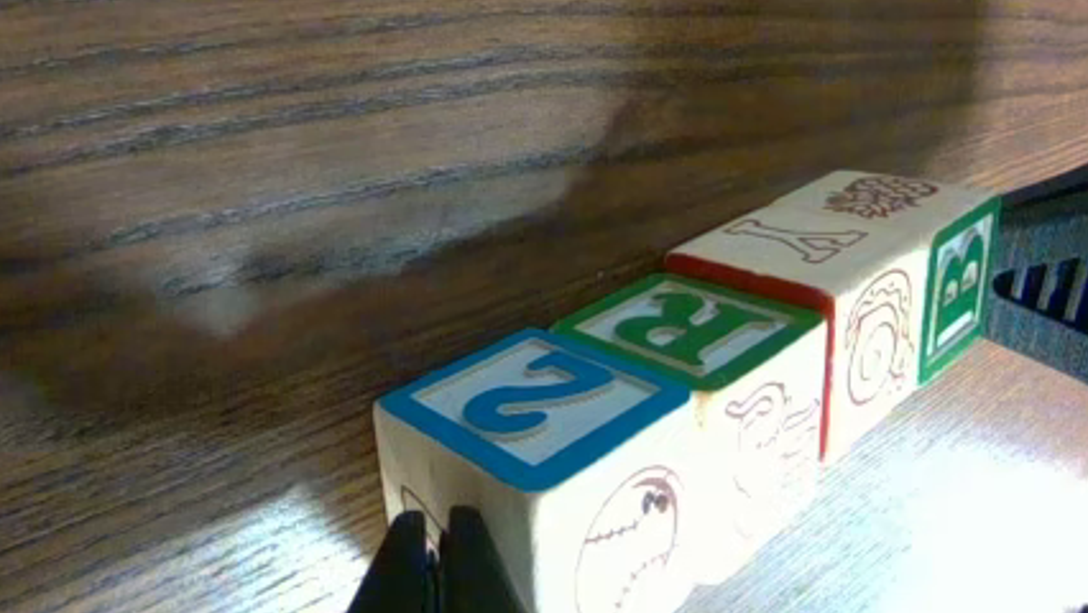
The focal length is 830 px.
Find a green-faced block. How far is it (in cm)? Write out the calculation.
Pixel: (961, 249)
Endpoints: (941, 369), (968, 213)
Size in pixels = √((968 − 941)² + (369 − 213)²) = 158 px
Real size ≈ 2.9 cm
Distance from the camera = focal length × real size ÷ size in pixels = 830 × 2.9 ÷ 158 = 15.2 cm
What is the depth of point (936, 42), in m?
0.190
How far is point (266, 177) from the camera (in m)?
0.092
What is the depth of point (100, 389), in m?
0.085
